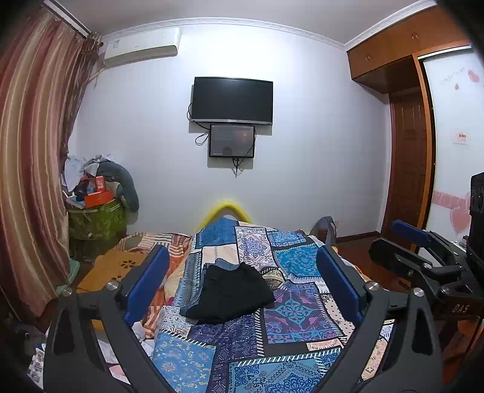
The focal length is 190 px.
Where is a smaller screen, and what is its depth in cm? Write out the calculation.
Position in the image: (231, 141)
Endpoints: (209, 140), (254, 141)
Apparent size = sqrt((254 - 209)**2 + (141 - 140)**2) = 45 px
Physical size ~ 38.4 cm
Distance from the camera = focal length * physical size / apparent size = 190 * 38.4 / 45 = 162.1 cm
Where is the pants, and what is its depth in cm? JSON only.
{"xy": [231, 298], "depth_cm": 49.1}
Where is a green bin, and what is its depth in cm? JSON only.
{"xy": [97, 222], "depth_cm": 112.3}
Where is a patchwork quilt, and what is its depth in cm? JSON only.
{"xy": [290, 308], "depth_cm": 45.8}
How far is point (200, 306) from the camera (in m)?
0.441
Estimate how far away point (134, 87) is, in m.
1.356
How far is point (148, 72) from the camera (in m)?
1.346
